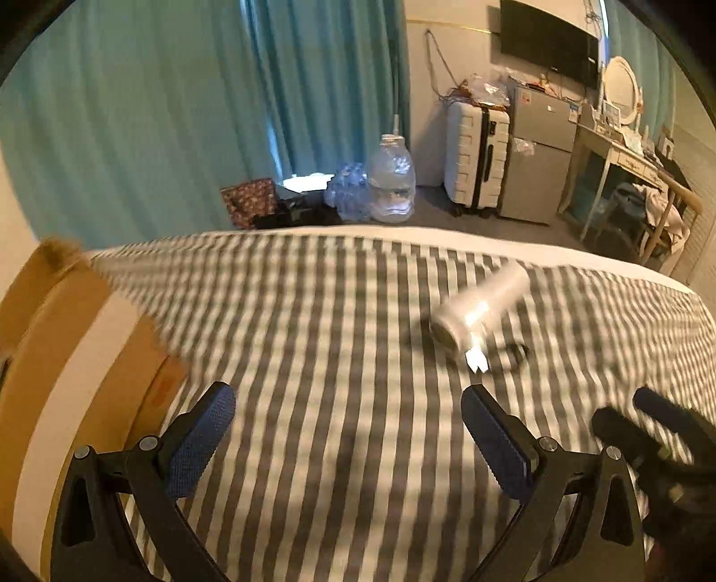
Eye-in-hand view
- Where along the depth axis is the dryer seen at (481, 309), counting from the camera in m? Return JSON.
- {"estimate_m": 0.184}
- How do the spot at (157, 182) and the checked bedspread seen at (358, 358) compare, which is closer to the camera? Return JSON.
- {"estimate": "checked bedspread seen at (358, 358)"}
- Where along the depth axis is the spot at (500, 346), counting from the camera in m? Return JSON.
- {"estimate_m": 0.197}
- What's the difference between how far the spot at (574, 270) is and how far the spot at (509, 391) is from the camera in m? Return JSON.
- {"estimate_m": 0.032}
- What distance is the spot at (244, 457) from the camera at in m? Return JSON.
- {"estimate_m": 0.165}
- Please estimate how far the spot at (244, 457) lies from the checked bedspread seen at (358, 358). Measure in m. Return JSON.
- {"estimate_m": 0.114}
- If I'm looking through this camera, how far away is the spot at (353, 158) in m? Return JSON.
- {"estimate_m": 1.689}
